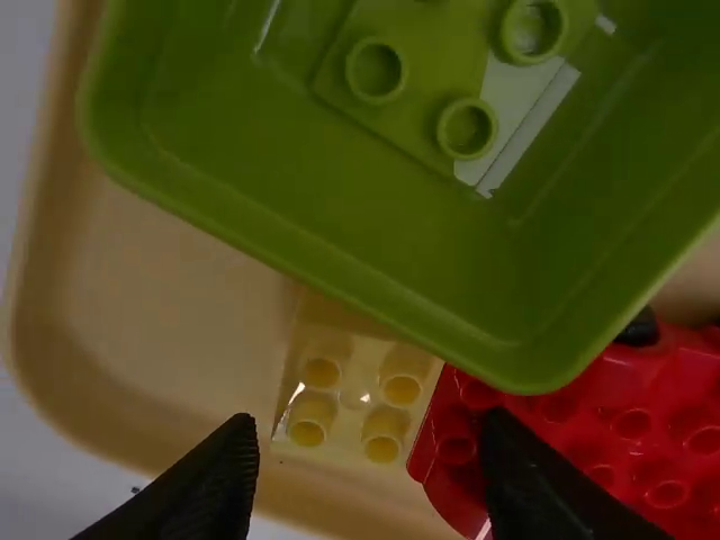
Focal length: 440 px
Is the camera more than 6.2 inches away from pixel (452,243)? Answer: no
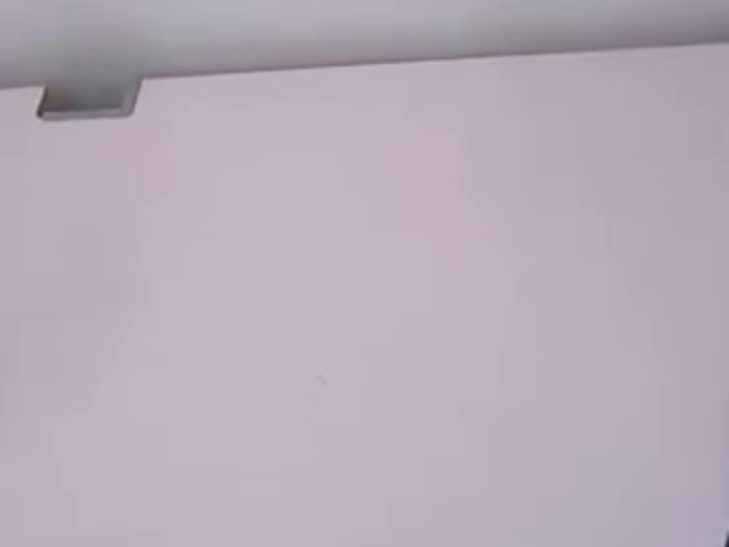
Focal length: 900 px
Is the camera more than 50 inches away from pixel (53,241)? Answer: no
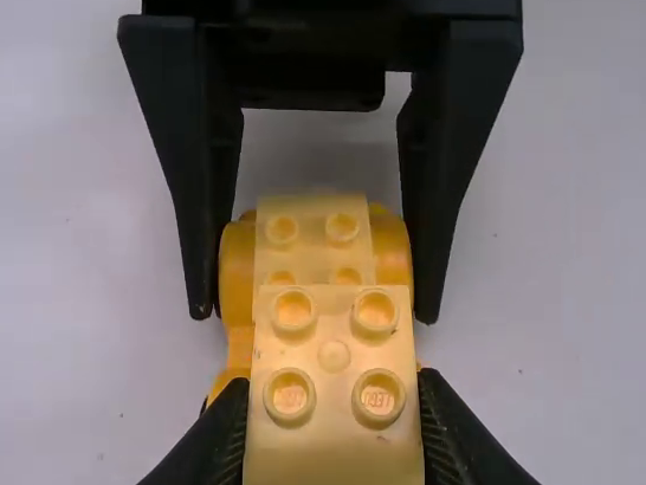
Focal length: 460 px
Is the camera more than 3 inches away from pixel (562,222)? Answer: yes
